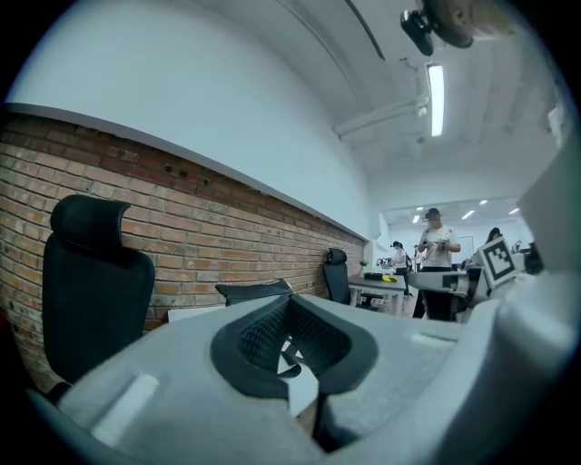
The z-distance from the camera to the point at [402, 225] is 4.145 m.
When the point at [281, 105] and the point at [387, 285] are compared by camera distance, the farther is the point at [387, 285].
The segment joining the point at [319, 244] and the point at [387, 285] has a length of 0.948 m.
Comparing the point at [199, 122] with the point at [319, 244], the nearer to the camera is the point at [199, 122].
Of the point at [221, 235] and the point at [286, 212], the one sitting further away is the point at [286, 212].
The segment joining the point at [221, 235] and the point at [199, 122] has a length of 0.545 m.
